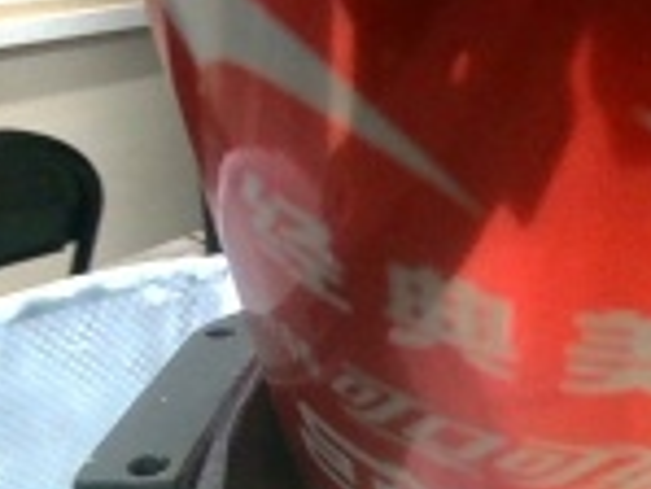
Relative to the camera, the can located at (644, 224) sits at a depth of 4.5 cm.
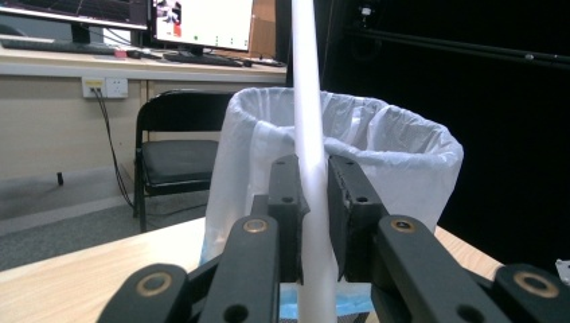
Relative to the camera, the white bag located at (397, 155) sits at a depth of 20.7 cm.
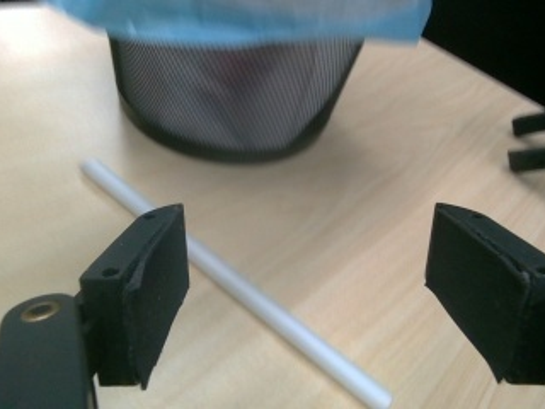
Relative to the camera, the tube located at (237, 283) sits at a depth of 21.2 cm.
